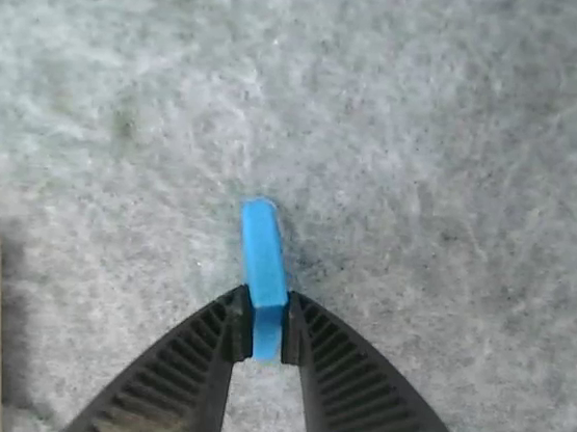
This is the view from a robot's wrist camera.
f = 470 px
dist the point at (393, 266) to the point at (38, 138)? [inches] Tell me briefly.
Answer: Looks like 4.1in.
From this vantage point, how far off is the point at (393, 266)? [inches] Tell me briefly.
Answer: Approximately 5.4in.
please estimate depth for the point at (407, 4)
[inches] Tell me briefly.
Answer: Roughly 5.0in.
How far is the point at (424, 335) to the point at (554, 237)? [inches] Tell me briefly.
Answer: Roughly 1.8in.
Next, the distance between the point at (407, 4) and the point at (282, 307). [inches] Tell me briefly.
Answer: About 3.4in.
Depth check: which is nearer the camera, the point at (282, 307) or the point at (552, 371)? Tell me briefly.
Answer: That's the point at (282, 307).
